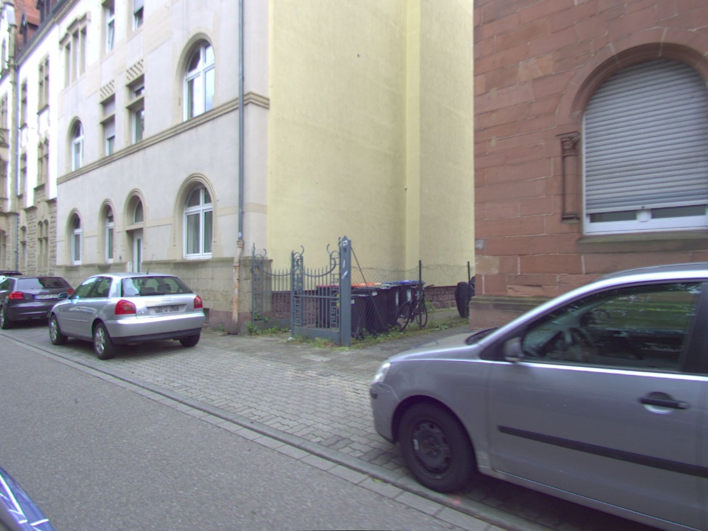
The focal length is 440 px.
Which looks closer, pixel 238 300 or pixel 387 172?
pixel 238 300

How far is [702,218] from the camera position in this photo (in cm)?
494

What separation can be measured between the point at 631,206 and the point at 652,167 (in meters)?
0.51

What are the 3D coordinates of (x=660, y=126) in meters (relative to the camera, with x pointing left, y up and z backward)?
(-3.63, 1.60, -5.22)

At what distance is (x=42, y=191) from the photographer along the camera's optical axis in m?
20.5

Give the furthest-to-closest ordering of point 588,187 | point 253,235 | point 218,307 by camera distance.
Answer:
1. point 218,307
2. point 253,235
3. point 588,187

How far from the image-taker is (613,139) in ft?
18.1

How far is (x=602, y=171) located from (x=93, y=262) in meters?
16.6

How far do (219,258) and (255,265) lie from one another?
48.6 inches

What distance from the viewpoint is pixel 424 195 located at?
14.4 metres

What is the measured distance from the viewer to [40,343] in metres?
8.81

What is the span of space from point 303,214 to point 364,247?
2508 mm

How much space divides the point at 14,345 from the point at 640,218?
10.8 metres

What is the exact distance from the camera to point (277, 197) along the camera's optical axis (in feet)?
34.1

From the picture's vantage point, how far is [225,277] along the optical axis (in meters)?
10.5

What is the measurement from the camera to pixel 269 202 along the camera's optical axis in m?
10.4

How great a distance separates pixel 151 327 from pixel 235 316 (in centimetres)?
270

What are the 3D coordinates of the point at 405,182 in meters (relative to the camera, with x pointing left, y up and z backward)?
(-1.70, 2.64, -14.48)

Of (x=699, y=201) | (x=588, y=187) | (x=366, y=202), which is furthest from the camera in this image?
(x=366, y=202)

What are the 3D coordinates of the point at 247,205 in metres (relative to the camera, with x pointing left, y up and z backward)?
(2.42, 1.32, -10.06)

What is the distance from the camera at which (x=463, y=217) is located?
54.0 feet

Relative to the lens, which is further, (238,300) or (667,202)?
(238,300)

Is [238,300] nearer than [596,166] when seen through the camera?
No
